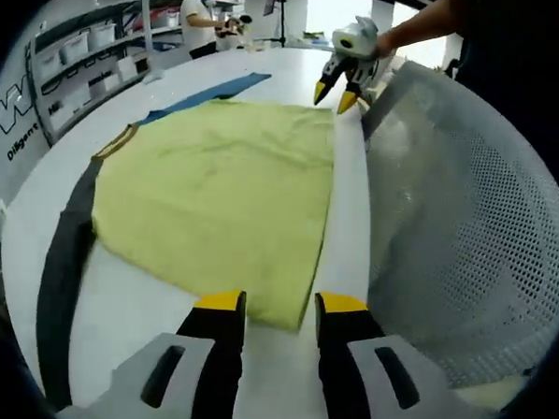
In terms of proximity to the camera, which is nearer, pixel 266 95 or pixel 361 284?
pixel 361 284

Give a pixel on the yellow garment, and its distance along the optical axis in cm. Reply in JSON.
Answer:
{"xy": [216, 181], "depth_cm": 21.1}

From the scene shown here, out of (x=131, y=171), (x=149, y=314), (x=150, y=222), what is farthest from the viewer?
(x=131, y=171)

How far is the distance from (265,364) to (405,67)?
17.95 inches

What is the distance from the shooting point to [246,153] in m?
0.244

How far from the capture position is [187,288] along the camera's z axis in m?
0.136

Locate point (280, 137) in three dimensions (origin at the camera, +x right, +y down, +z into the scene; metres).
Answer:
(0.002, -0.104, 0.272)

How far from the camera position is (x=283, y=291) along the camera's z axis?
139mm

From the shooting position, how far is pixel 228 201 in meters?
0.193

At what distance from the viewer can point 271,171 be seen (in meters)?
0.223

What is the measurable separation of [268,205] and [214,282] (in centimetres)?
8.8

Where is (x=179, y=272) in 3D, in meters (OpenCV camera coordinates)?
(-0.082, 0.052, 0.144)

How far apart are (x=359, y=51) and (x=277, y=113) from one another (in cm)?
19.0

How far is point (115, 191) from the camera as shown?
0.200m

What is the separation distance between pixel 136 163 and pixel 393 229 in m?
0.342

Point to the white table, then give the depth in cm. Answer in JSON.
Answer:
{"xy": [136, 308], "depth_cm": 12.0}

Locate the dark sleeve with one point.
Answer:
[62, 280]

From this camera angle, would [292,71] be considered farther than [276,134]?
Yes

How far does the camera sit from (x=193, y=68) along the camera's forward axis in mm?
782

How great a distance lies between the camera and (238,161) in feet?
0.769
